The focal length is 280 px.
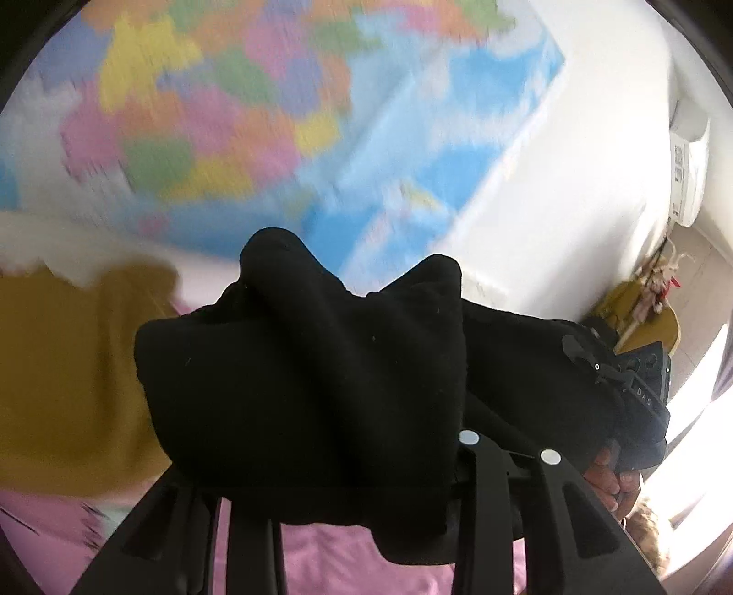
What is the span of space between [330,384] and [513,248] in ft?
1.786

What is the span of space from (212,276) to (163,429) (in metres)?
0.312

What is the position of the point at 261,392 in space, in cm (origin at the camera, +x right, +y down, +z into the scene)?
(-2.9, 2.2, 7.4)

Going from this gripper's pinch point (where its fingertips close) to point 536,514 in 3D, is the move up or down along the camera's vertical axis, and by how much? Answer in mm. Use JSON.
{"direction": "down", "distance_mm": 25}

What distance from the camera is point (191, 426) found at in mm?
64

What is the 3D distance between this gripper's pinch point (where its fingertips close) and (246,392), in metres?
0.067

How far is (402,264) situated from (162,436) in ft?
1.314

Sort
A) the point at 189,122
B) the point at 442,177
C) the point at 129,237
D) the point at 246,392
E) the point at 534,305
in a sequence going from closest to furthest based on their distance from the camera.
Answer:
the point at 246,392, the point at 189,122, the point at 129,237, the point at 442,177, the point at 534,305

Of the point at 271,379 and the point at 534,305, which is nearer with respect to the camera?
the point at 271,379

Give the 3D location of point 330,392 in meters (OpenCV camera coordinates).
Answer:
(-0.009, 0.022, 0.075)

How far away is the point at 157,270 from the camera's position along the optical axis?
11.33 inches

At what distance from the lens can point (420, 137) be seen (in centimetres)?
29.2

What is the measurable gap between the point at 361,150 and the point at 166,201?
23.4 cm

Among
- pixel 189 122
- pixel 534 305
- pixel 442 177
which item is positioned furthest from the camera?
pixel 534 305

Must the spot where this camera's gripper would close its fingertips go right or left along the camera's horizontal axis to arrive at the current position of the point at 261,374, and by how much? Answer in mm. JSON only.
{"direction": "left", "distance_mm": 30}

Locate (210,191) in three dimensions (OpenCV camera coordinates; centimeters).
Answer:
(-17.1, -13.8, 25.7)

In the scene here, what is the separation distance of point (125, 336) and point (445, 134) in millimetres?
420

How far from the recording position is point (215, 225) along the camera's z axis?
0.287 meters

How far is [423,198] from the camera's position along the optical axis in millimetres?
357

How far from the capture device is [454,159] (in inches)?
12.82

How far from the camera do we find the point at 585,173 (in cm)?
41.7

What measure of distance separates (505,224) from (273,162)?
1.303 ft

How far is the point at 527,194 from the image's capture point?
410mm

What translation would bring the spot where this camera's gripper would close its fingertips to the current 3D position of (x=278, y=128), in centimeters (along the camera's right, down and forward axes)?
(-9.1, -23.2, 10.8)

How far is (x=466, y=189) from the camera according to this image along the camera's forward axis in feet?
1.201

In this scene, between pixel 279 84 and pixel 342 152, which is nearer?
pixel 279 84

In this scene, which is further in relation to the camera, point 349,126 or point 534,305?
point 534,305
